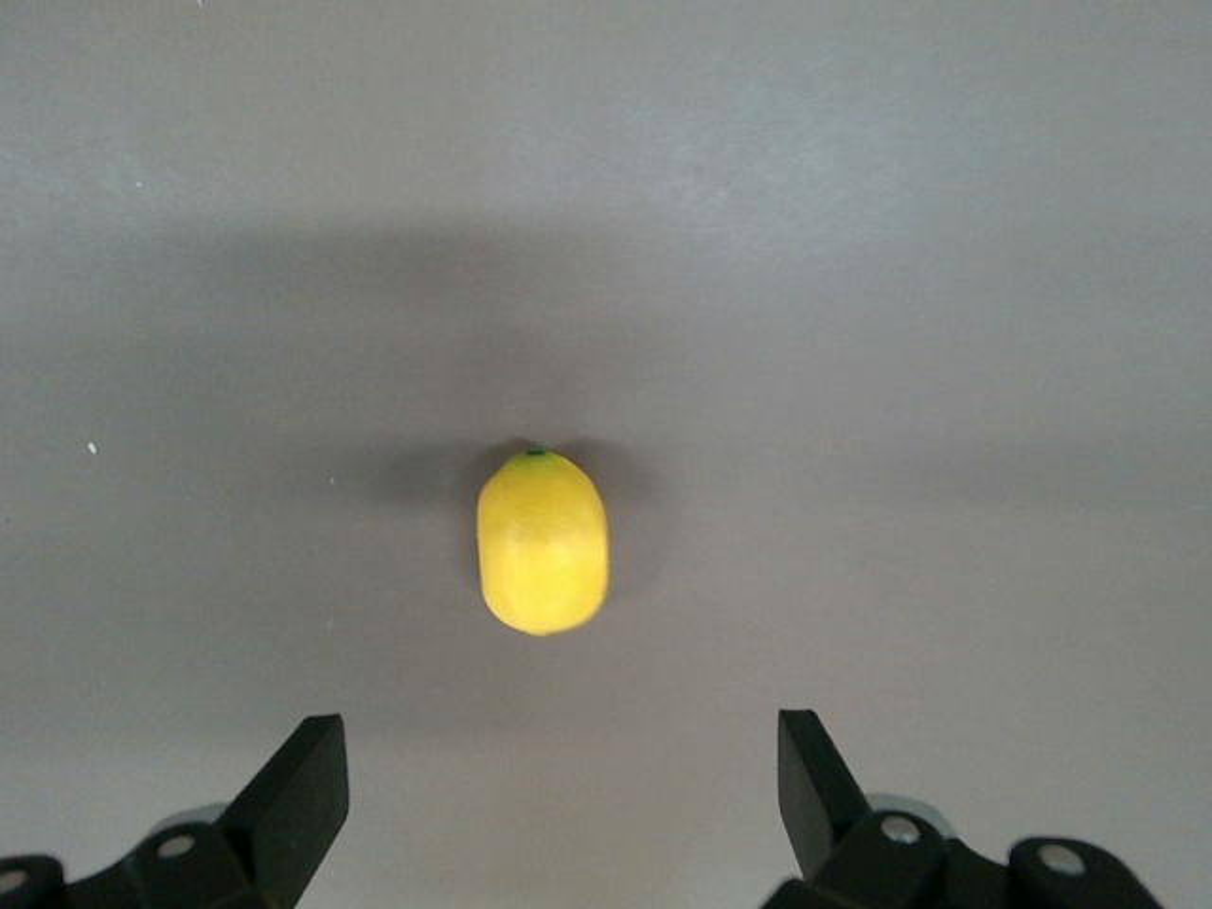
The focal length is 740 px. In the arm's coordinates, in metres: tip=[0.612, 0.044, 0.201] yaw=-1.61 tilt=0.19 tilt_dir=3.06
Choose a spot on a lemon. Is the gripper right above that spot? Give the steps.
Lemon: at (542, 538)
Going straight down, the gripper lands at: (585, 472)
Offset right in the picture ≈ -0.018 m
Offset up in the picture ≈ -0.021 m
Picture right, in the arm's axes = (cos(yaw), sin(yaw)) = (cos(-1.61), sin(-1.61)) = (-0.039, -0.999)
Picture up, in the arm's axes = (-sin(yaw), cos(yaw)) = (0.999, -0.039)
Move = offset right × picture right + offset up × picture up = -0.018 × (-0.039, -0.999) + (-0.021) × (0.999, -0.039) = (-0.020, 0.019) m
Goal = tip + move = (0.612, 0.044) + (-0.020, 0.019) = (0.592, 0.063) m
Length of the move = √((-0.020)² + 0.019²) = 0.028 m
Lined up (within 0.02 m)? 0.028 ≥ 0.02, so no
